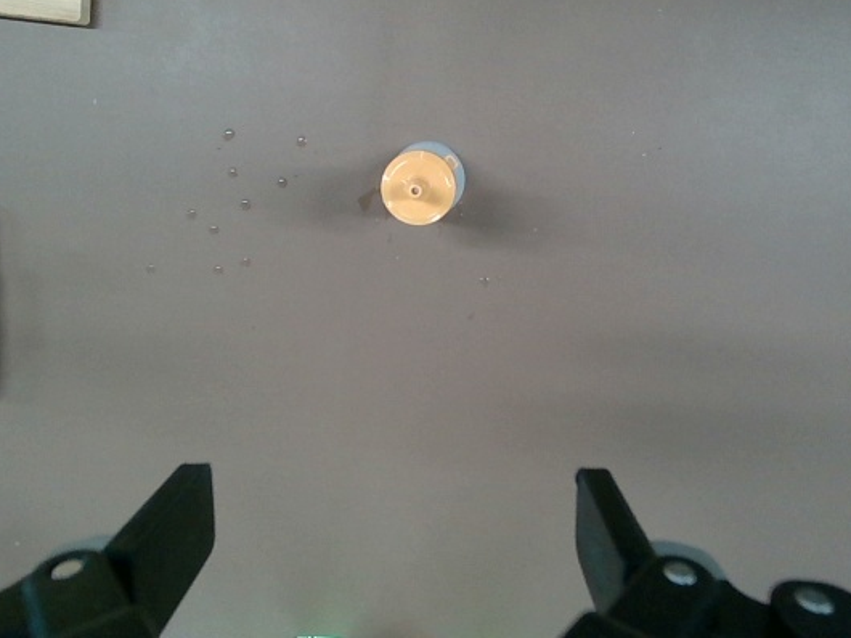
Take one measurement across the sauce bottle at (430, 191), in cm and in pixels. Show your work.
Physical span: about 5.4 cm
Opposite edges: (395, 156), (450, 211)
Span in pixels = sqrt((450 - 395)^2 + (211 - 156)^2) = 78 px
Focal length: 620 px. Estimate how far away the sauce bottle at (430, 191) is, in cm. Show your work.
Depth = focal length * physical span / span in pixels = 620 * 5.4 / 78 = 42.9 cm
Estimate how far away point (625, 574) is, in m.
0.113
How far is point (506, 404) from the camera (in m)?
0.630
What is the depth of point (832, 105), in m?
0.578
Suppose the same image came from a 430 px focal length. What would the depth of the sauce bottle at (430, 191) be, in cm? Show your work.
Depth = focal length * physical span / span in pixels = 430 * 5.4 / 78 = 29.8 cm
